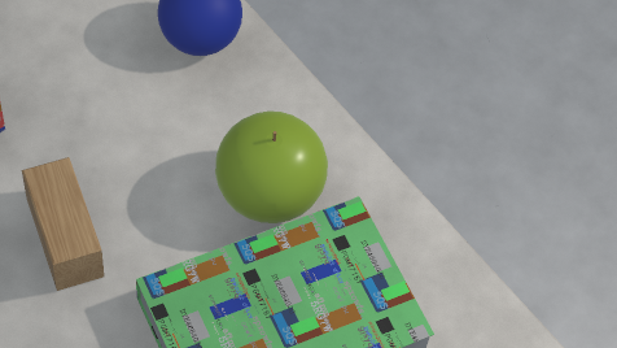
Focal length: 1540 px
**Question:** Say the depth of the block @ [64, 223]. (in metres)
**Answer:** ~1.09m

**Question:** Which is closest to the camera between the ball @ [200, 13] and point [393, 151]?
**Answer:** the ball @ [200, 13]

**Question:** What distance separates point [213, 342] from the camera (metres)?
**Answer:** ~1.06m

